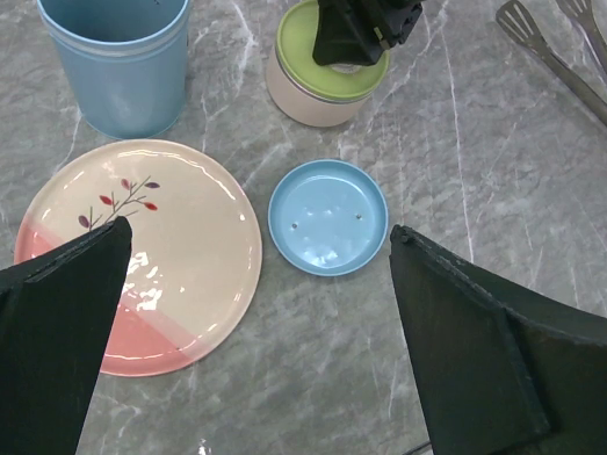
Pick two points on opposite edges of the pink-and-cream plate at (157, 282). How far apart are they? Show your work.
Physical size: about 20.9 cm
Edge pixels: (75, 159), (221, 341)
Size in pixels = sqrt((221 - 75)^2 + (341 - 159)^2) = 233 px
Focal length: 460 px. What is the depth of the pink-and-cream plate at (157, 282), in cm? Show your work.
Distance from the camera = focal length * physical size / size in pixels = 460 * 20.9 / 233 = 41.3 cm
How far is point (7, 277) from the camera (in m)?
0.095
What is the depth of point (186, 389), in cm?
38.3
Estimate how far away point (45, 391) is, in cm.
9.7
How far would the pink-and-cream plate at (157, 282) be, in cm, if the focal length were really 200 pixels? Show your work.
Distance from the camera = focal length * physical size / size in pixels = 200 * 20.9 / 233 = 17.9 cm
